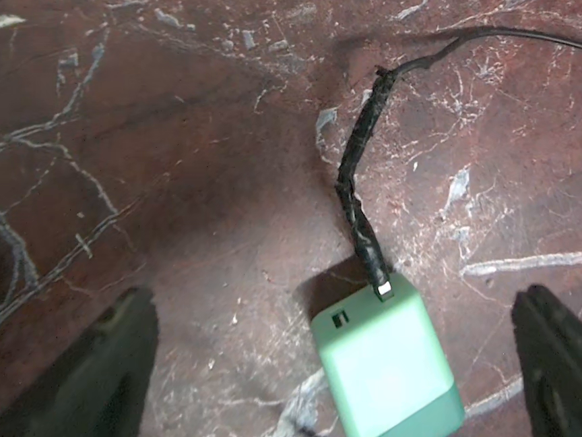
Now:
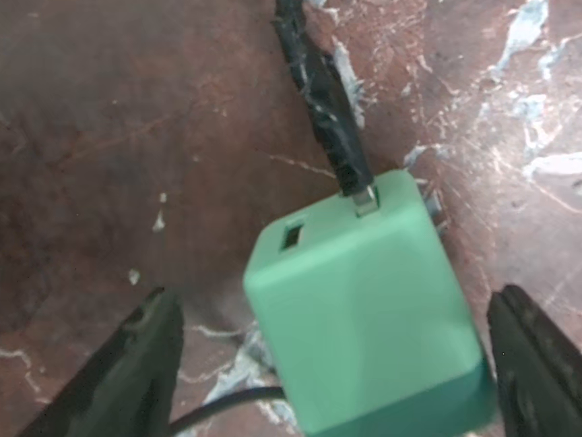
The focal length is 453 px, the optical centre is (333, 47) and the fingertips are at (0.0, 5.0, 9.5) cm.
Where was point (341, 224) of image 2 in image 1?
[370, 307]
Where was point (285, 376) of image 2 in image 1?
[339, 410]
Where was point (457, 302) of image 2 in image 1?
[439, 353]
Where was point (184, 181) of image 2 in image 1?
[255, 289]
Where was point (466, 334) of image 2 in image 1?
[445, 370]
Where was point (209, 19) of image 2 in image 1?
[281, 179]
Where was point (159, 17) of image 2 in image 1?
[250, 177]
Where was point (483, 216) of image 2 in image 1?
[438, 304]
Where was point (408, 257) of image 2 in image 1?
[413, 326]
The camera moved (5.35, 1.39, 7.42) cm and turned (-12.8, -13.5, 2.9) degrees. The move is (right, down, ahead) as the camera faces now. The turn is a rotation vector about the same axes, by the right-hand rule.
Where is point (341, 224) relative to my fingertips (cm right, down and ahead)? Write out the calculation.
Same point in image 1: (370, 307)
Lens distortion: small
Without the rotation = (370, 307) rotated by (12.8, 13.5, -2.9) degrees = (483, 190)
Parallax in x = 483 - 341 = 142 px
Pixels from centre = 483 - 333 = 150 px
Depth = (focal length × move right - pixels from centre × move ahead) / parallax = (453 × 5.35 - 150 × 7.42) / 142 = (2423.55 - 1113) / 142 = 1310.55 / 142 = 9.2 cm
Right of the camera ≈ 0.1 cm
Down from the camera ≈ 3.4 cm
Offset = (right, down, depth) - fingertips = (0.1, 3.4, 9.2) - (0.0, 5.0, 9.5) = (0.1, -1.6, -0.3) cm
Is that point where the fingertips would close? maybe
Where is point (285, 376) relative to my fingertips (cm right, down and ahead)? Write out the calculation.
Same point in image 1: (339, 410)
Lens distortion: small
Without the rotation = (339, 410) rotated by (12.8, 13.5, -2.9) degrees = (455, 272)
Parallax in x = 455 - 285 = 170 px
Pixels from centre = 455 - 333 = 122 px
Depth = (focal length × move right - pixels from centre × move ahead) / parallax = (453 × 5.35 - 122 × 7.42) / 170 = (2423.55 - 905.24) / 170 = 1518.31 / 170 = 8.9 cm
Right of the camera ≈ -1.0 cm
Down from the camera ≈ 6.1 cm
Offset = (right, down, depth) - fingertips = (-1.0, 6.1, 8.9) - (0.0, 5.0, 9.5) = (-1.0, 1.1, -0.6) cm
Is that point where the fingertips would close? yes
